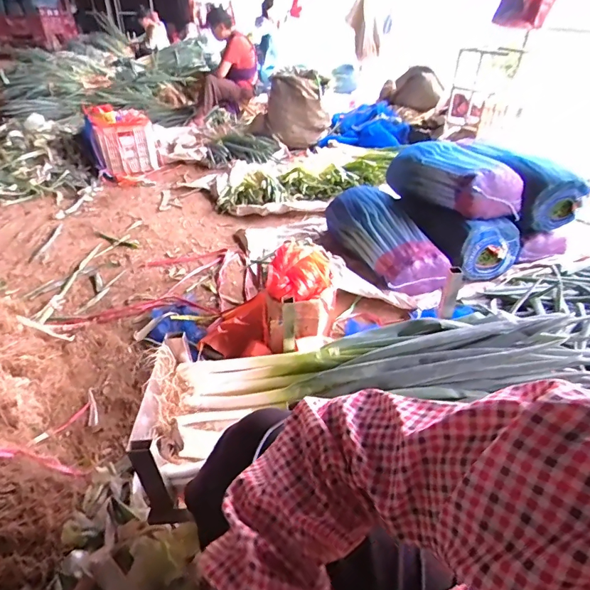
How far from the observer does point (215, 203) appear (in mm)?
2280

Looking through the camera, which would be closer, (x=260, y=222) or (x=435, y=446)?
(x=435, y=446)

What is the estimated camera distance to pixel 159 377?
794 mm

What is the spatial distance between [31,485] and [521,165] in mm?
1973

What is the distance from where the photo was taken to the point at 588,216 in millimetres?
2298

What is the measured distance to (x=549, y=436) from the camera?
0.198 m

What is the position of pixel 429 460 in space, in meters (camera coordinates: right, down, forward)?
(0.089, 0.110, 0.265)

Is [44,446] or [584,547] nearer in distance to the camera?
[584,547]

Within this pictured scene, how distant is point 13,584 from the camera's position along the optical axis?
72.2 centimetres

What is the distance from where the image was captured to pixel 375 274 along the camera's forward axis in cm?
165.8

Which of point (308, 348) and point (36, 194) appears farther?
point (36, 194)

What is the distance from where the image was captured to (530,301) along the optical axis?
4.872 feet

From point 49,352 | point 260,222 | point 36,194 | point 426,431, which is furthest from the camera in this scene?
point 36,194

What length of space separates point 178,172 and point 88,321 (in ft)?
5.253

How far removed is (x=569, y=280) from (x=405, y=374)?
1.308m

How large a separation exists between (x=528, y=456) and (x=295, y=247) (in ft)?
3.329

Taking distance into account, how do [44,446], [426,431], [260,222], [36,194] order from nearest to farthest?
1. [426,431]
2. [44,446]
3. [260,222]
4. [36,194]

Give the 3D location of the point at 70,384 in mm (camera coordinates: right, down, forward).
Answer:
(-668, 266, 1190)

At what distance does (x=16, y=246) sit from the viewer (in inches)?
74.82

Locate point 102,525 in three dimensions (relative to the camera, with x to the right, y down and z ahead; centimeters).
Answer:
(-40.7, 48.8, 84.5)

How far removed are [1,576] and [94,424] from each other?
39.4 cm

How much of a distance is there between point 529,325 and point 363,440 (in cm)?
66.4

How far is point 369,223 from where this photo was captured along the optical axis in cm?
171.3
